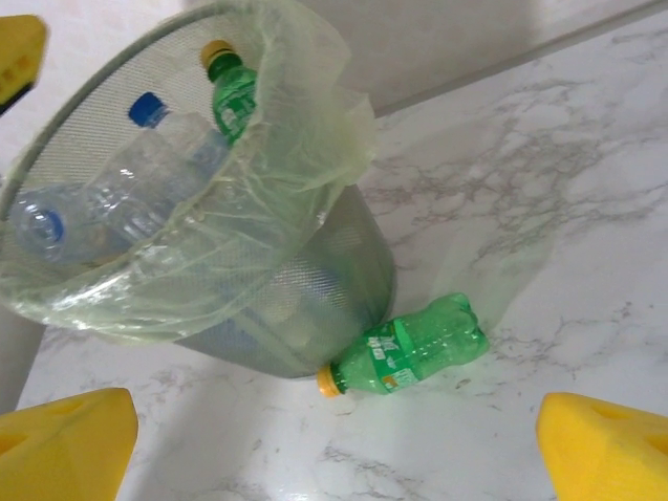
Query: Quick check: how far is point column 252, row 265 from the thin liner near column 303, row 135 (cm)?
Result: roughly 8.3 cm
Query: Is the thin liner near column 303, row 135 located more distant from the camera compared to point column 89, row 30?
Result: no
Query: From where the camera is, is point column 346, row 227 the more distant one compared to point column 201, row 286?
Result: yes
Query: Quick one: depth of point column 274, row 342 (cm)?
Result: roughly 34.3 cm
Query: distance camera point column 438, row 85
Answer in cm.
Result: roughly 60.4 cm
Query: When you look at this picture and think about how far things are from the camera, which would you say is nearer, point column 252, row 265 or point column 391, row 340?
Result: point column 252, row 265
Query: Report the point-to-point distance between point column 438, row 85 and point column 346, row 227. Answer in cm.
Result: roughly 37.6 cm
